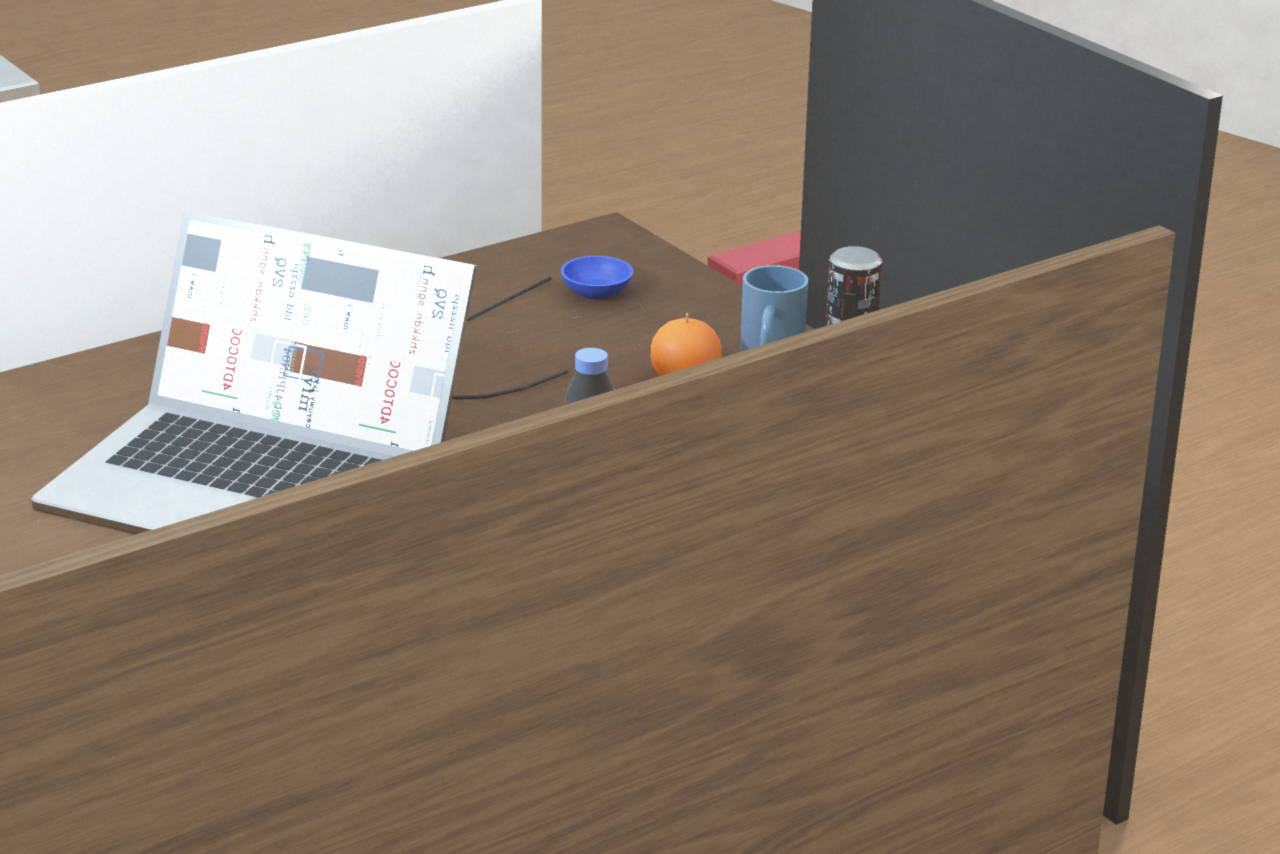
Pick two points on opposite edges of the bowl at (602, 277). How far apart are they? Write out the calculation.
Real size ≈ 7.4 cm
Endpoints: (563, 277), (630, 277)
Size in pixels = 630 − 563 = 67 px
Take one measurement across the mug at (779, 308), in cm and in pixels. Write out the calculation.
Real size ≈ 6.5 cm
Endpoints: (742, 307), (806, 310)
Size in pixels = √((806 − 742)² + (310 − 307)²) = 64 px
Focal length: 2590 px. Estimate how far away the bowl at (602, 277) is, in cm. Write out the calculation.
Depth = focal length × real size ÷ size in pixels = 2590 × 7.4 ÷ 67 = 286.1 cm
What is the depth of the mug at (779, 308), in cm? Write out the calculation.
Depth = focal length × real size ÷ size in pixels = 2590 × 6.5 ÷ 64 = 263.0 cm
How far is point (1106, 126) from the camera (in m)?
2.755
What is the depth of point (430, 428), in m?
2.484
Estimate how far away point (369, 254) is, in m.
2.509
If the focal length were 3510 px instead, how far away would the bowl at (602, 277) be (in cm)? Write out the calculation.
Depth = focal length × real size ÷ size in pixels = 3510 × 7.4 ÷ 67 = 387.7 cm
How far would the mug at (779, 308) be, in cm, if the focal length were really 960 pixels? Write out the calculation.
Depth = focal length × real size ÷ size in pixels = 960 × 6.5 ÷ 64 = 97.5 cm
